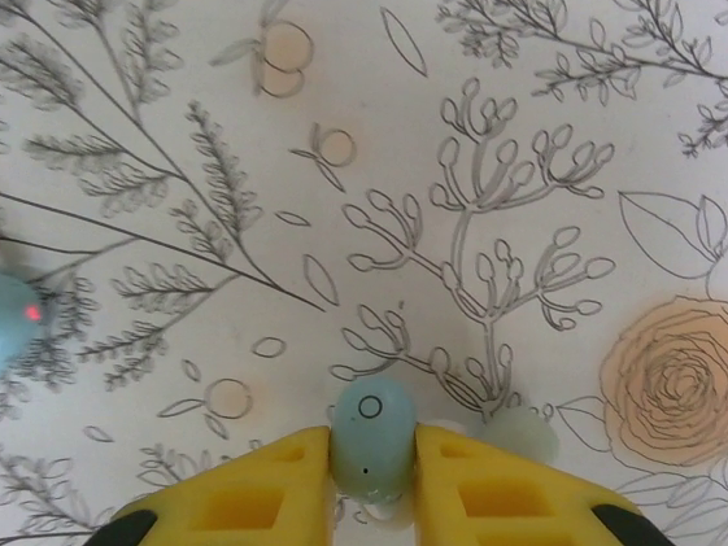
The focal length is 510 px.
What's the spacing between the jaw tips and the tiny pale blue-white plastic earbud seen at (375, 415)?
0.9 centimetres
